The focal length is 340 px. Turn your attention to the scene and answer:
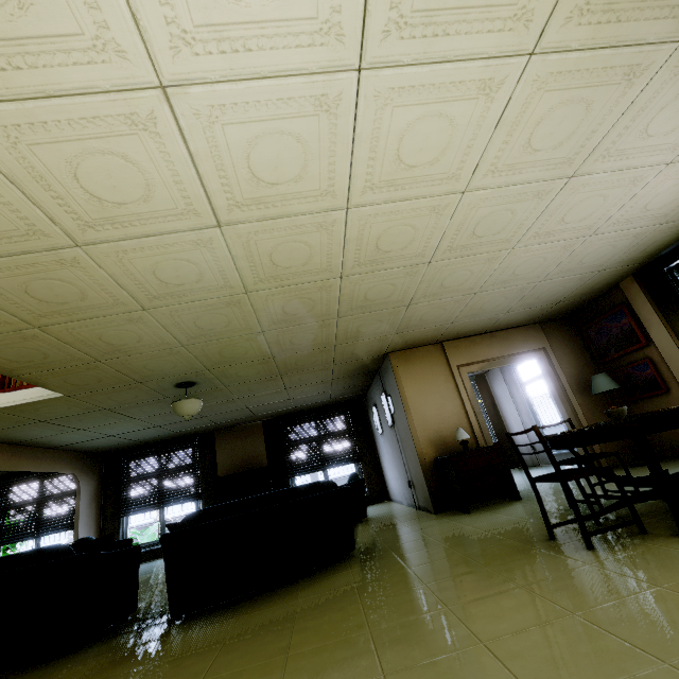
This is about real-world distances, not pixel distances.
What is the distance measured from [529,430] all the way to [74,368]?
5.08m

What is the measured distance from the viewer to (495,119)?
7.39 ft

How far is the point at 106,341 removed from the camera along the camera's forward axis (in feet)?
12.4

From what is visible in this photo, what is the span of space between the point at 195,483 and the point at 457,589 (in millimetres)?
8430

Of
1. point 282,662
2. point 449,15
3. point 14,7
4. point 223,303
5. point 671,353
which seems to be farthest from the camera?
point 671,353

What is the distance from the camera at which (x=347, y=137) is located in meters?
2.13

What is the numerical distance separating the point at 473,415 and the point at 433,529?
2.29 m

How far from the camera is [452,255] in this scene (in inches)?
146

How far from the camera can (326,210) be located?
268 cm

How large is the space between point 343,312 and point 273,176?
7.60 feet

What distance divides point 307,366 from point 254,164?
14.0 ft

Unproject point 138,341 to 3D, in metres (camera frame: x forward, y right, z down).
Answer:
(3.93, -2.32, 0.02)

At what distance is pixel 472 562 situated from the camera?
280 cm

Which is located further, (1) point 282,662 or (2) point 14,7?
(1) point 282,662

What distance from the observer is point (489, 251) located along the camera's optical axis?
3.82m

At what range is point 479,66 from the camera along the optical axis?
1.91m

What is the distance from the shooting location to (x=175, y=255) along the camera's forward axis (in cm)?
276

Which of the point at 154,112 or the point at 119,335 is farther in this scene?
the point at 119,335

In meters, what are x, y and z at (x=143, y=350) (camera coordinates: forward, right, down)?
(4.17, -2.41, 0.14)

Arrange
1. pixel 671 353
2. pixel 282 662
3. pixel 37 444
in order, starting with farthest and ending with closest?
pixel 37 444, pixel 671 353, pixel 282 662

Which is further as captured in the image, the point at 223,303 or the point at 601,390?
the point at 601,390

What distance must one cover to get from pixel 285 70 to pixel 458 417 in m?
5.62

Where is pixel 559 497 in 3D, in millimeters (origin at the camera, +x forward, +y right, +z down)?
(4508, 2923, 2092)
